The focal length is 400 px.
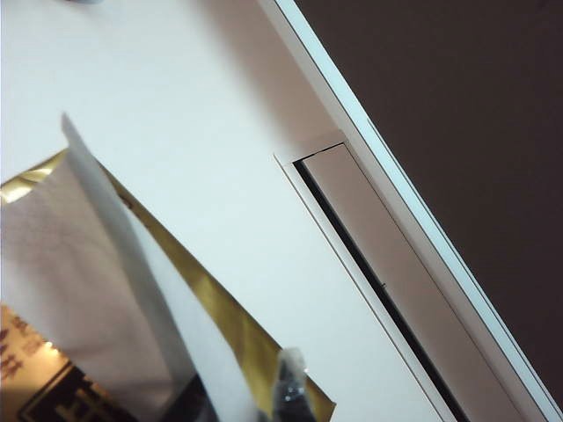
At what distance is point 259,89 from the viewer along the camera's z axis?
325 millimetres

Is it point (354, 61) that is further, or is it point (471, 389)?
point (354, 61)

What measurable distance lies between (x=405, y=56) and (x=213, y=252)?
25.7 cm

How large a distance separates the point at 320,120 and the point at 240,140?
0.117 m

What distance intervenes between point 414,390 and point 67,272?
26.5cm

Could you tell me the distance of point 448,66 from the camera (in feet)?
1.122

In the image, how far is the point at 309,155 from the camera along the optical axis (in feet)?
1.090

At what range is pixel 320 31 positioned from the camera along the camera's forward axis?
394 mm

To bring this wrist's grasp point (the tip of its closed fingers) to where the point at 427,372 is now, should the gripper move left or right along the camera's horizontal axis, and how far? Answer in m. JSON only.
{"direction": "right", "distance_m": 0.117}

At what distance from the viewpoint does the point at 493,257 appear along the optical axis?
37.5cm

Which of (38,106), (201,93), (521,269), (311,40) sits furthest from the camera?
(311,40)

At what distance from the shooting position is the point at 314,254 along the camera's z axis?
0.914ft

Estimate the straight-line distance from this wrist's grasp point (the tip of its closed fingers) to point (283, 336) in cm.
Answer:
13.9

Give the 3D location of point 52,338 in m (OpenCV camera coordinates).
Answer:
(-0.055, 0.030, 0.094)

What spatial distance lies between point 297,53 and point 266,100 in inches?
4.23

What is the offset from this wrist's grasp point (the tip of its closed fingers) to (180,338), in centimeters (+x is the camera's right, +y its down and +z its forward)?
(-1.8, -0.4, 0.7)

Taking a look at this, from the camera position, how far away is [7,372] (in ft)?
0.288

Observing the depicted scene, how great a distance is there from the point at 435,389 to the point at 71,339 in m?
0.285

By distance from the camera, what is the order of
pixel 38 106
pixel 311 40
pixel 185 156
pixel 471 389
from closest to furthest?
pixel 38 106, pixel 185 156, pixel 471 389, pixel 311 40

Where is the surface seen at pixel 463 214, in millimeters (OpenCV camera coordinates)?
(166, 4, 377)

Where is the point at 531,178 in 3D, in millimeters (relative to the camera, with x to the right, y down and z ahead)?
(204, -26, 334)

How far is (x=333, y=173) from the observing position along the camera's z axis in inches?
13.56

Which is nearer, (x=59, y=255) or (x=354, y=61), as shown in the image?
(x=59, y=255)

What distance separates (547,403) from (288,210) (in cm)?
34.7

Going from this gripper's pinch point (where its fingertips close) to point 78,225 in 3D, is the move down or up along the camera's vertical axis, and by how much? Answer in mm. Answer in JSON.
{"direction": "up", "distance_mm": 33}

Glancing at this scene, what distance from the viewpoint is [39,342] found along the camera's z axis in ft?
0.308

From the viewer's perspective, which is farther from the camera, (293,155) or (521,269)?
(521,269)
